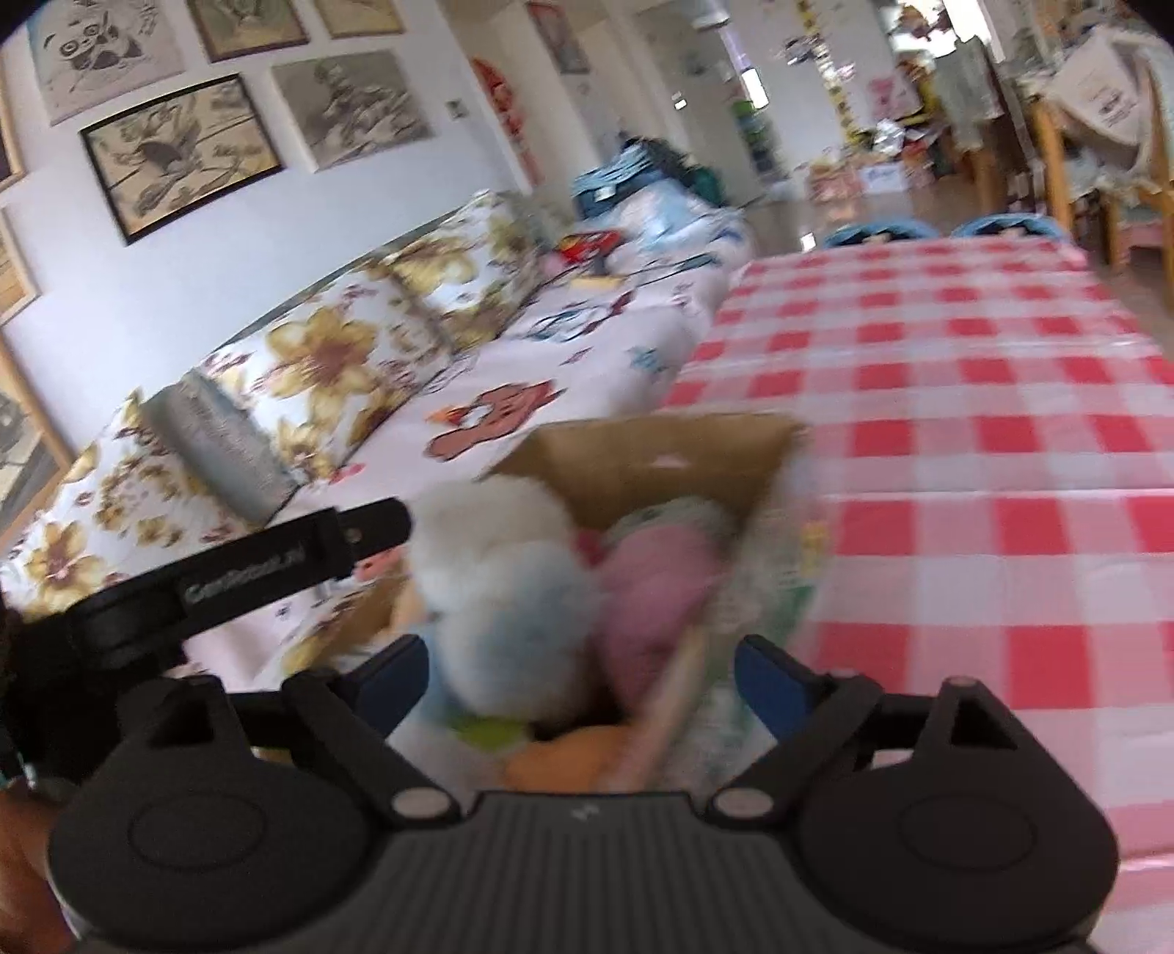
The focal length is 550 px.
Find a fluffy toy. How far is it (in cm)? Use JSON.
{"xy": [458, 521], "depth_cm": 25.0}
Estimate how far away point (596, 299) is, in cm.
134.3
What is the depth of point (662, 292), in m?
1.205
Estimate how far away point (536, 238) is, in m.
1.763
